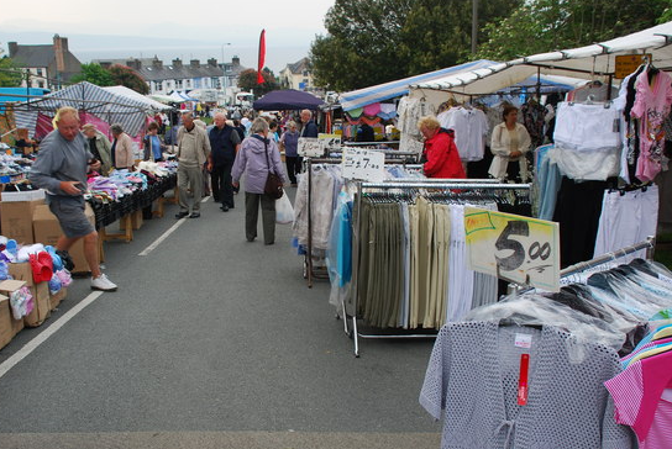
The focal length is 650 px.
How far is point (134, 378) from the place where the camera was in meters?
5.03

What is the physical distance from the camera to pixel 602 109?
229 inches

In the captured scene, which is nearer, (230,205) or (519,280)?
(519,280)

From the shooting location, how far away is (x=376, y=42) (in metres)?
34.9

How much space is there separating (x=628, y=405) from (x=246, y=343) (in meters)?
4.03

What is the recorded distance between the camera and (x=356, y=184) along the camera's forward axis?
589 centimetres

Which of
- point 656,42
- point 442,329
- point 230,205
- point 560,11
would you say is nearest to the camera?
point 442,329

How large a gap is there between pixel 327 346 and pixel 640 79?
3477mm

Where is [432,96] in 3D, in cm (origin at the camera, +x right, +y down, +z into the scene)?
(197, -260, 1337)

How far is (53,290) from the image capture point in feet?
22.3

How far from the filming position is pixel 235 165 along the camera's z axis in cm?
1049

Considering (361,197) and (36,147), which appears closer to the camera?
(361,197)

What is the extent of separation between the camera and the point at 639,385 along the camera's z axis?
89.9 inches

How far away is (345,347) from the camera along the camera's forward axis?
229 inches

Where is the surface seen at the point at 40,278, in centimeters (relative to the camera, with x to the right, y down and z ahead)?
(-294, 53, 637)

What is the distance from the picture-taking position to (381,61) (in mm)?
34521

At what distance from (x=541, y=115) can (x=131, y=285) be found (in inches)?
277

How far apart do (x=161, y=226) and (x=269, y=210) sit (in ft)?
9.76

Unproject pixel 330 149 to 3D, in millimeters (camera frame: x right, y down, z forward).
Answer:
(-84, -1105, 9644)

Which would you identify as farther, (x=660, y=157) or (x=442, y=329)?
(x=660, y=157)

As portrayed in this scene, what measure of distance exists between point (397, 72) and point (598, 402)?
3323cm

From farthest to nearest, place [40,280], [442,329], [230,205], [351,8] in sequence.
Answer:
1. [351,8]
2. [230,205]
3. [40,280]
4. [442,329]

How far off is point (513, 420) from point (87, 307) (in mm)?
5494
